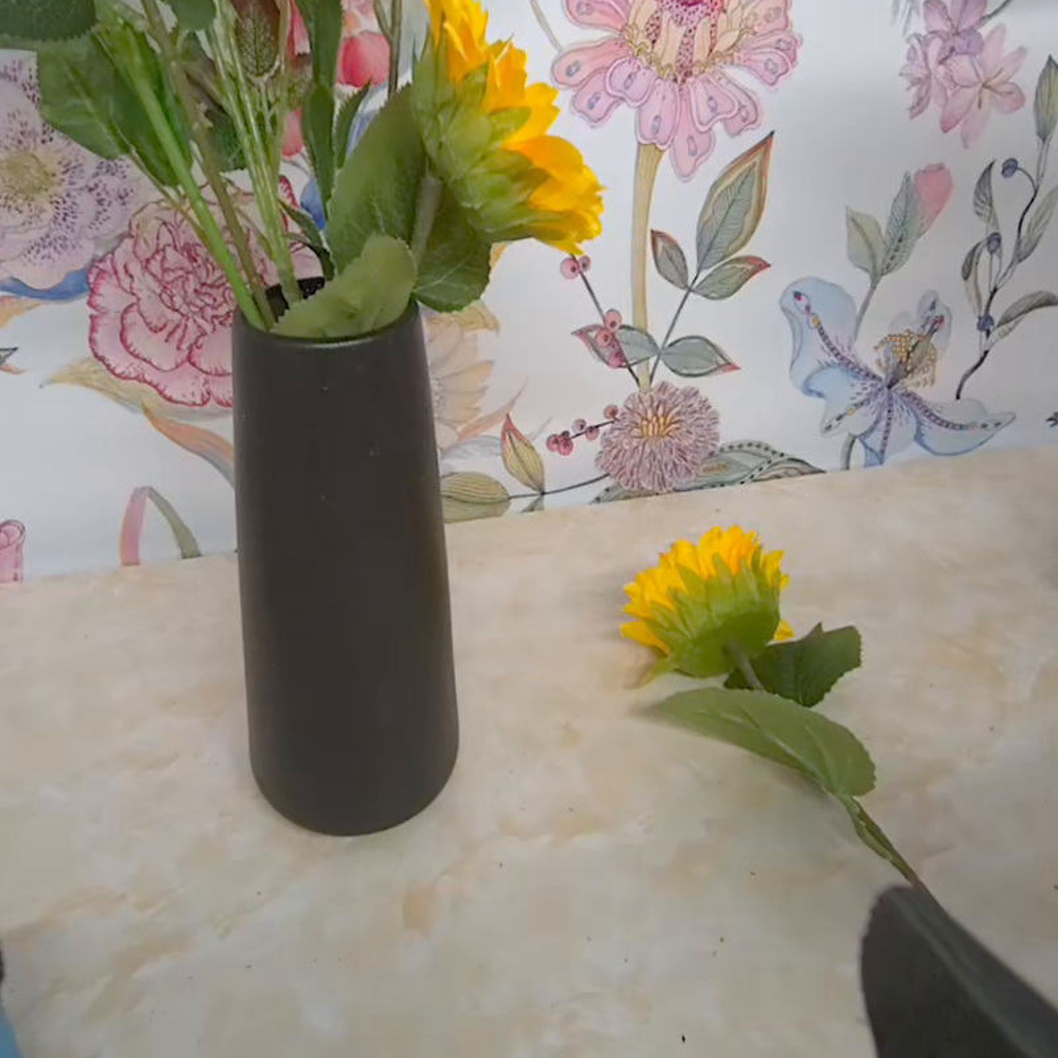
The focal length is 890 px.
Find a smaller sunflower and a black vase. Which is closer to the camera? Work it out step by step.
Smaller sunflower: pixel (703, 601), depth ≈ 43.9 cm
Black vase: pixel (333, 408), depth ≈ 30.6 cm
Comparison: 30.6 < 43.9
Closer: black vase
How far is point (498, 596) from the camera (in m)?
0.525
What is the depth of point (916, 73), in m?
0.551
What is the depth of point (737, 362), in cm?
61.3
